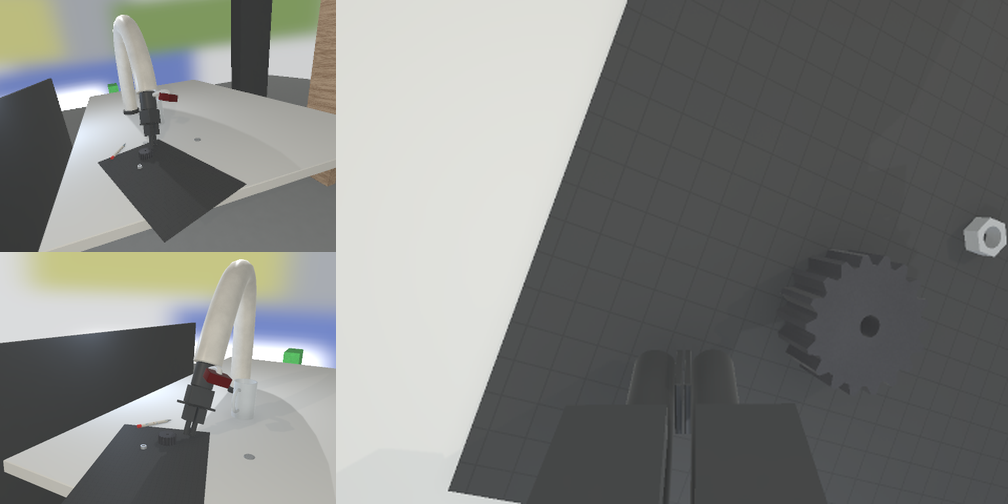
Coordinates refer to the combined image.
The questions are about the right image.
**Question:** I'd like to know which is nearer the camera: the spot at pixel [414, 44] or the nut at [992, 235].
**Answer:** Pretty sure it's the spot at pixel [414, 44].

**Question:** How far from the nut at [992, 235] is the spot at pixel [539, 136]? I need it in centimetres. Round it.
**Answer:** About 17 cm.

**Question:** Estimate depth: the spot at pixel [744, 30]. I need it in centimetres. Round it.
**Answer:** Looks like 16 cm.

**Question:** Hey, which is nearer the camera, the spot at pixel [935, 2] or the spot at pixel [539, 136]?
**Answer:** The spot at pixel [539, 136] is closer.

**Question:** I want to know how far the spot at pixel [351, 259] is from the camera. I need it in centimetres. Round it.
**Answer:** Its depth is about 14 cm.

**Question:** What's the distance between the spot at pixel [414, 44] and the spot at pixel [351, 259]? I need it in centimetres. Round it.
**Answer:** About 6 cm, straight-line.

